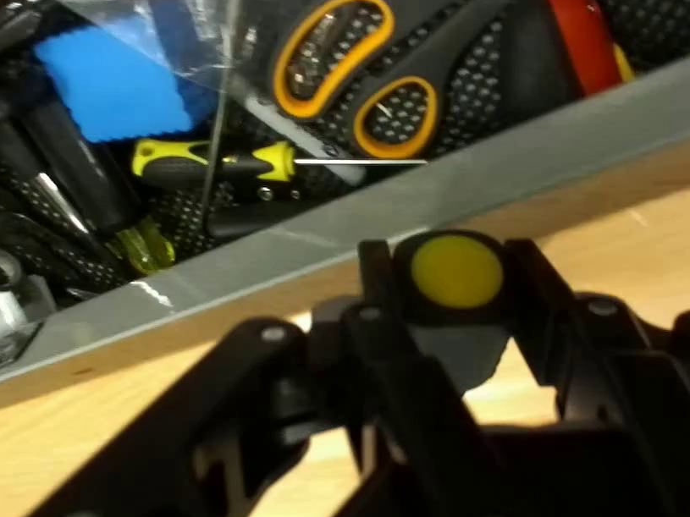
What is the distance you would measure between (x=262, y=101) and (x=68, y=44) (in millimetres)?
94

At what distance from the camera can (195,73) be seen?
0.305 metres

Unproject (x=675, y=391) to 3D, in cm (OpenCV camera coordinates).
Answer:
(4.9, 2.0, 9.1)

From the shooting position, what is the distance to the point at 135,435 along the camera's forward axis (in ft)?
0.302

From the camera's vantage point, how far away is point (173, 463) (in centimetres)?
8.6

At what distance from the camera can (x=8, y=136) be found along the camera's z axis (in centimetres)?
32.7

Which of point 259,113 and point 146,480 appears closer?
point 146,480

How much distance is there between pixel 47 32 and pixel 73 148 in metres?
0.060

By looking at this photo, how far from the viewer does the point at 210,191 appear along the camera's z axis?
0.343m

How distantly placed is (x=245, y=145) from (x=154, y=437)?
26.6cm

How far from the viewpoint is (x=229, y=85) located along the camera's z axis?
12.33 inches

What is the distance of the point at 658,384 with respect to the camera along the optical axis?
9.2 centimetres

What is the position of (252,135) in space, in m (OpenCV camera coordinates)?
(-0.049, -0.066, 0.338)

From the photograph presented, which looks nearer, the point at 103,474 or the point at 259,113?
the point at 103,474

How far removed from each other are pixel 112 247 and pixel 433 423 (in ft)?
1.059

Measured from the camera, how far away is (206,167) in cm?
33.3

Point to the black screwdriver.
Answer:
(455, 270)
